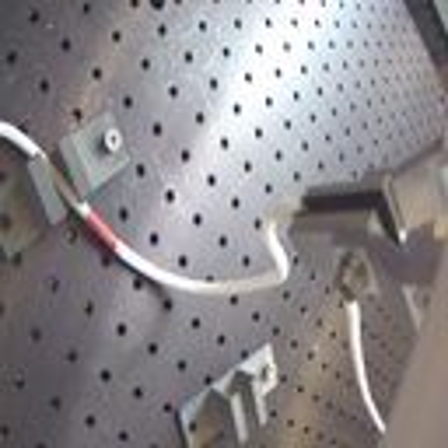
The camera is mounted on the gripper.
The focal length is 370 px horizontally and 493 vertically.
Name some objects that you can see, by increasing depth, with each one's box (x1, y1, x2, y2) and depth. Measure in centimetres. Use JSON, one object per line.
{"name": "gray plastic bracket", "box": [0, 158, 66, 259], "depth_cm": 18.2}
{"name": "gray plastic bracket", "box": [56, 112, 130, 200], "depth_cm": 20.3}
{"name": "gray plastic bracket", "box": [178, 343, 276, 448], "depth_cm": 24.5}

